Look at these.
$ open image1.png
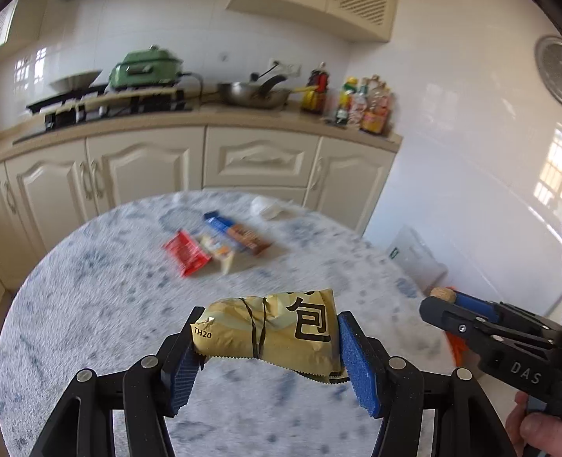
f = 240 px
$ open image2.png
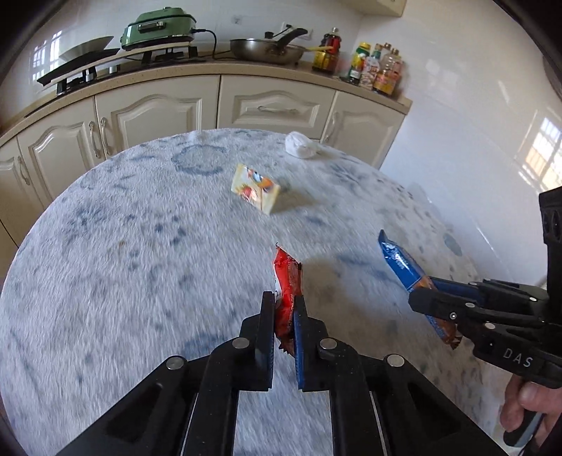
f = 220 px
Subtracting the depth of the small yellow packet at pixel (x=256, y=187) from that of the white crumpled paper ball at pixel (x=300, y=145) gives six centimetres.
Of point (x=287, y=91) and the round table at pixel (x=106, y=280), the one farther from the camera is point (x=287, y=91).
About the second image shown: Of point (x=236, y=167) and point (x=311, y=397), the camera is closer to point (x=311, y=397).
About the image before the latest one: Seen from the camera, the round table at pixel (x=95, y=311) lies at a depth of nineteen centimetres.
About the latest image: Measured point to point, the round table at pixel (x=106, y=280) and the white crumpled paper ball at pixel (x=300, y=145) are twenty-one centimetres apart.
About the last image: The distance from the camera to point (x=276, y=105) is fifty-five centimetres.
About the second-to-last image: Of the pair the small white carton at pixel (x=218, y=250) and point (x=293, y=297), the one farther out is the small white carton at pixel (x=218, y=250).
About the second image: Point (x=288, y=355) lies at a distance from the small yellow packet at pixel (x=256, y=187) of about eleven centimetres.
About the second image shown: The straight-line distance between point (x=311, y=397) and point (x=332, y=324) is four centimetres.
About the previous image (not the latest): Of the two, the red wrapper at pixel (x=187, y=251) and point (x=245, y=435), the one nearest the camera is point (x=245, y=435).
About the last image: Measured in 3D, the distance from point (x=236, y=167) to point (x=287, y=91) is fifty centimetres.
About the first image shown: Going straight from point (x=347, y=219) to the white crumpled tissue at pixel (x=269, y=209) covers eighty-four centimetres.
